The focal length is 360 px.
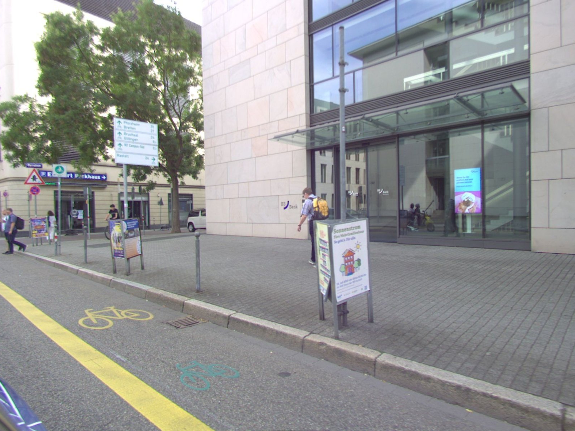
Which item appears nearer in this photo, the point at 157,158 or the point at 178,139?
the point at 157,158

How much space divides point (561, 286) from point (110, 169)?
3294 cm

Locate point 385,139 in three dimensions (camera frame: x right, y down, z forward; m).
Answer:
(3.14, -2.38, 11.50)

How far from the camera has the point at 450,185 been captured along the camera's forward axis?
2682cm

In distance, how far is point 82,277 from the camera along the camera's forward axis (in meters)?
9.21

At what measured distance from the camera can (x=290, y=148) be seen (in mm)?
14017

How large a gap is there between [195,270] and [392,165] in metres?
25.9

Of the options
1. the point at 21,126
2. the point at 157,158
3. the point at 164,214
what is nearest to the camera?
the point at 157,158

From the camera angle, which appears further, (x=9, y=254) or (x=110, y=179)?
(x=110, y=179)

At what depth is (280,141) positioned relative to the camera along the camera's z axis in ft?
47.6

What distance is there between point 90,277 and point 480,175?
2520cm

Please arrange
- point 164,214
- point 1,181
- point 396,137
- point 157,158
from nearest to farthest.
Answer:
1. point 157,158
2. point 396,137
3. point 1,181
4. point 164,214

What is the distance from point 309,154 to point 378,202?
66.5 ft

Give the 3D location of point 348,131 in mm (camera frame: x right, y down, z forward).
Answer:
(723, -967, 4233)

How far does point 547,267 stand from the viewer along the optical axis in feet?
22.4

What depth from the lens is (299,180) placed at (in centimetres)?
1375

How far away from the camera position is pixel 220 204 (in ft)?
56.6

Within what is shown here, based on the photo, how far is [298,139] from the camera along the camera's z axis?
1373 cm

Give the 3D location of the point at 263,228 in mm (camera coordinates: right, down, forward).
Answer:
(-1027, 526, 15236)

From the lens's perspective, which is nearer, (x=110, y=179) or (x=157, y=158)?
(x=157, y=158)

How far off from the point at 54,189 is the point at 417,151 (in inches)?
1145

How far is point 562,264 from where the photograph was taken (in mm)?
7147

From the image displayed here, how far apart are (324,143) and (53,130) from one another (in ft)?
50.4
